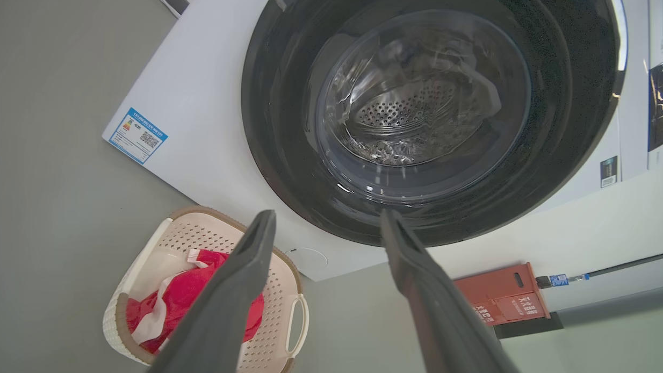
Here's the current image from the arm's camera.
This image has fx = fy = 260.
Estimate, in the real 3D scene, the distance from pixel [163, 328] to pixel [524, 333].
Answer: 2202 millimeters
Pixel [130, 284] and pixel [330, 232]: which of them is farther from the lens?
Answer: pixel [330, 232]
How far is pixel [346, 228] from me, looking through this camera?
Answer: 526 millimeters
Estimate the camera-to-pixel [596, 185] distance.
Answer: 443 millimeters
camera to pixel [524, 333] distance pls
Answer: 1745 millimeters
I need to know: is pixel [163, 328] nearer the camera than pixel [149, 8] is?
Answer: yes
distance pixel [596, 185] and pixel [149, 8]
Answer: 1138 millimeters
